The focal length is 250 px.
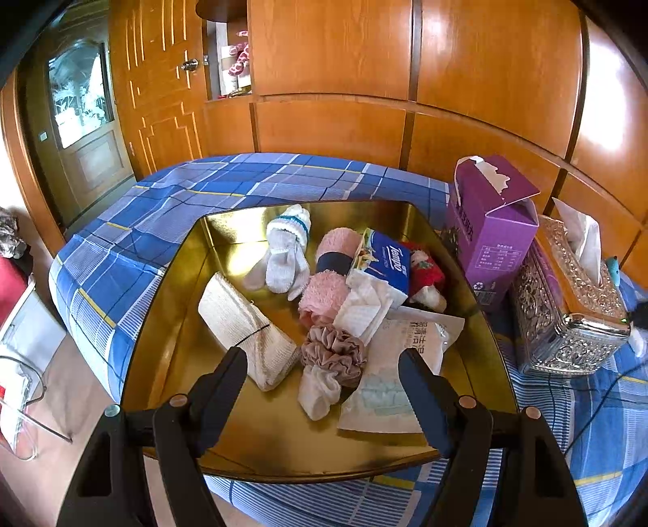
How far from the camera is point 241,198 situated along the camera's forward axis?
0.411 metres

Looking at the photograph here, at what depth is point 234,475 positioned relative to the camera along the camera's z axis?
0.333 feet

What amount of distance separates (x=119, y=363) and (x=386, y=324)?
0.943ft

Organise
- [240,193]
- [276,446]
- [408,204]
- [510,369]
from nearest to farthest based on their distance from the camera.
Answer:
[276,446]
[510,369]
[408,204]
[240,193]

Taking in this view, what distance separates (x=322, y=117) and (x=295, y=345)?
1.720 feet

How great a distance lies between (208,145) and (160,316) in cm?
67.9

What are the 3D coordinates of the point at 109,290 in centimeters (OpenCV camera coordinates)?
(-30.9, 1.0, 26.4)

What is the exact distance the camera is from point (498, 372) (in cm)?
13.9

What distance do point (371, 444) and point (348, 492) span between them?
42mm

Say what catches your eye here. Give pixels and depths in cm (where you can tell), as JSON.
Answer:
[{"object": "folded cream cloth", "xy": [243, 328], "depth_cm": 19.4}, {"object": "mauve scrunchie", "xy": [334, 352], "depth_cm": 16.5}, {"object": "gold tray", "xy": [169, 324], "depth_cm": 20.9}, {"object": "plastic packet", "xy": [382, 368], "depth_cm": 16.3}, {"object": "purple carton", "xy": [492, 235], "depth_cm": 16.4}, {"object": "silver ornate tissue box", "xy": [567, 308]}]

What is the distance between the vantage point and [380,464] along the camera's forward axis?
0.144 meters

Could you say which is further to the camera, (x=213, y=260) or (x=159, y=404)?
(x=213, y=260)

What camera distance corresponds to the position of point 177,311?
0.224m

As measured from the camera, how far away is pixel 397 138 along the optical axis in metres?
0.461

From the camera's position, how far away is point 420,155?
0.467 m

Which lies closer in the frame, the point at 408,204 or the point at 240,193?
the point at 408,204

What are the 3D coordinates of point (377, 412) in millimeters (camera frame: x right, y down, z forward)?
(37, 86, 147)

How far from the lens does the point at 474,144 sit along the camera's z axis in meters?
0.394
